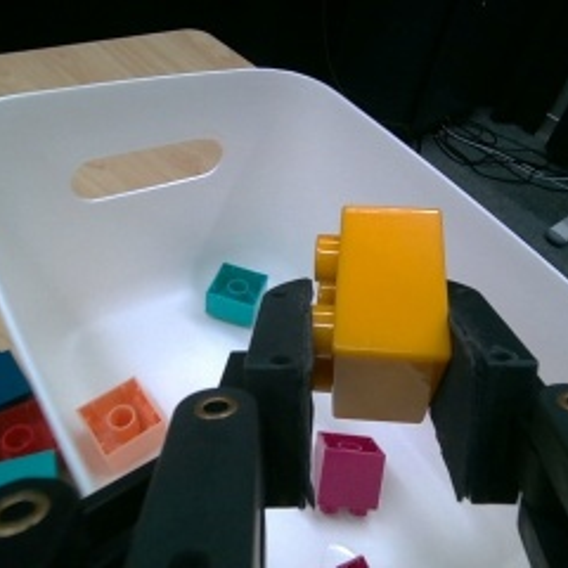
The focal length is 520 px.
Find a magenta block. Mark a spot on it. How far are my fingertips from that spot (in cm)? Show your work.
Where the fingertips would meet: pixel (366, 314), depth ≈ 11.2 cm
Magenta block: pixel (349, 469), depth ≈ 25.4 cm
Ahead = object depth - fingertip depth = 25.4 - 11.2 = 14.2 cm
Right of the fingertips ≈ 0.3 cm
Down from the fingertips ≈ 8.5 cm
Distance = √(ahead² + right² + down²) = √(14.2² + 0.3² + 8.5²) = 16.6 cm
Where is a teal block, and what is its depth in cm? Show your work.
Location: (235, 292)
Opposite edges: (226, 319), (243, 268)
Size in pixels = √((243 - 226)² + (319 - 268)²) = 54 px
True size ≈ 3.6 cm
Depth = focal length × true size / size in pixels = 520 × 3.6 / 54 = 34.7 cm
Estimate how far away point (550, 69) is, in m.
2.066
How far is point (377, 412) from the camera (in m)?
0.099
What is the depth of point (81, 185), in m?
0.401
